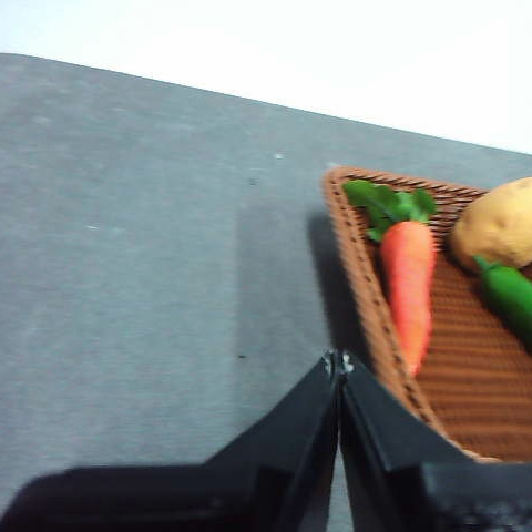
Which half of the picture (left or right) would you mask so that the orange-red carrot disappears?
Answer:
right
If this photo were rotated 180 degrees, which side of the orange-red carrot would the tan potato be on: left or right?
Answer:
left
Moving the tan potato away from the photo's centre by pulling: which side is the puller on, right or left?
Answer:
right
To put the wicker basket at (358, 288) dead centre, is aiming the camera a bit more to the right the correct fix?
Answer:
yes
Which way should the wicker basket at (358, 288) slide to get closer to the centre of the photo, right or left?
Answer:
left
